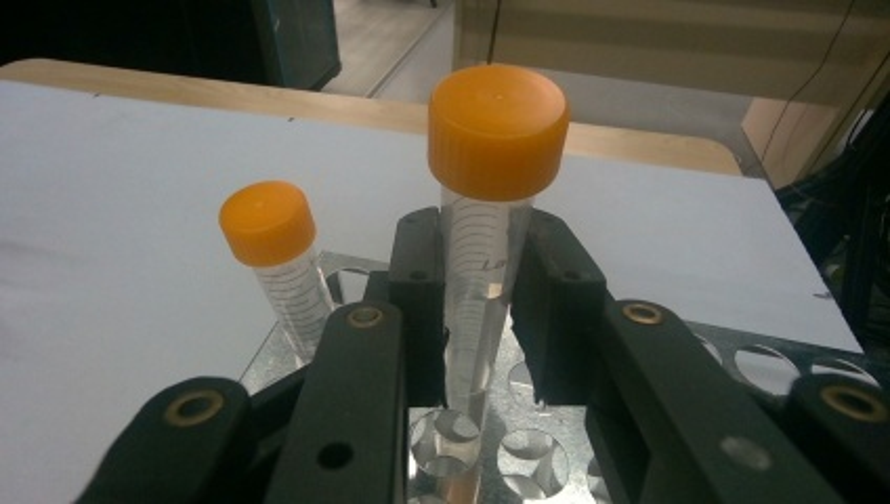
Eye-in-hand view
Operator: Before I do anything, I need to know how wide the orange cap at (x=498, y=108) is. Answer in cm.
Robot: 1.9 centimetres
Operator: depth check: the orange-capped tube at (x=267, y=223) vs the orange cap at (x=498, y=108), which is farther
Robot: the orange-capped tube
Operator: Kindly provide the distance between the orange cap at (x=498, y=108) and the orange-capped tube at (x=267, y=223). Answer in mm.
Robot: 65 millimetres
